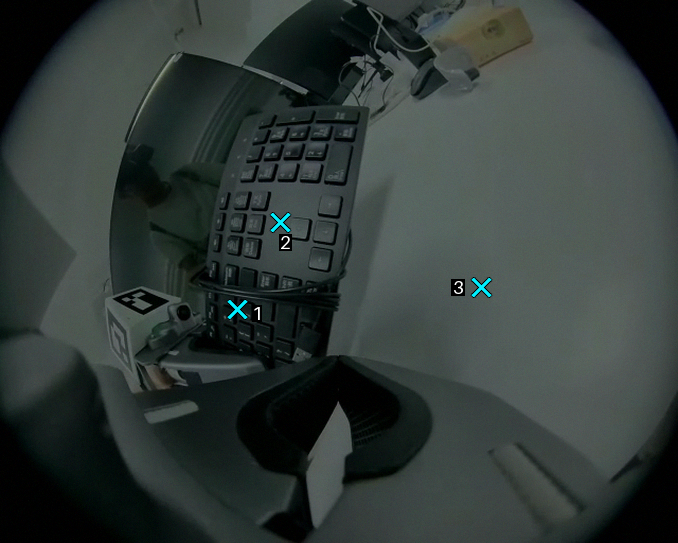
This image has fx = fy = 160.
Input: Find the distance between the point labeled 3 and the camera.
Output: 0.082 meters
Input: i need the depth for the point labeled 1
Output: 0.121 meters
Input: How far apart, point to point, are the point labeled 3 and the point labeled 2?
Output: 0.145 meters
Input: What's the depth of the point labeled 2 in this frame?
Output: 0.111 meters
